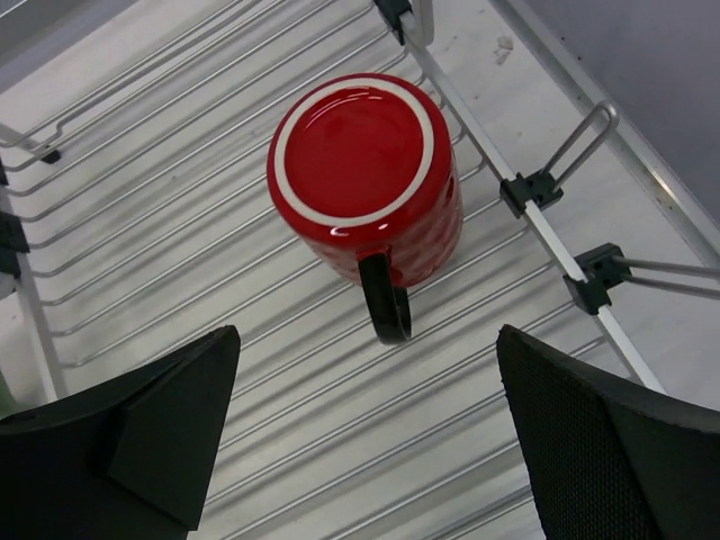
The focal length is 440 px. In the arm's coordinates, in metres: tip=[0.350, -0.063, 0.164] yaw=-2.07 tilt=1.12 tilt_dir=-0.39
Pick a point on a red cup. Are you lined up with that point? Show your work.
Red cup: at (363, 185)
Where the gripper would land, going straight down: (399, 347)
Offset right in the image ≈ -0.005 m
Offset up in the image ≈ 0.062 m
Image right, in the arm's axes = (cos(yaw), sin(yaw)) = (cos(-2.07), sin(-2.07)) = (-0.479, -0.878)
Image up, in the arm's axes = (-sin(yaw), cos(yaw)) = (0.878, -0.479)
Move = offset right × image right + offset up × image up = -0.005 × (-0.479, -0.878) + 0.062 × (0.878, -0.479) = (0.057, -0.025) m
New position = tip + move = (0.350, -0.063) + (0.057, -0.025) = (0.407, -0.088) m
Distance to move = √(0.057² + (-0.025)²) = 0.062 m
Lined up (within 0.02 m)? 0.062 ≥ 0.02, so no
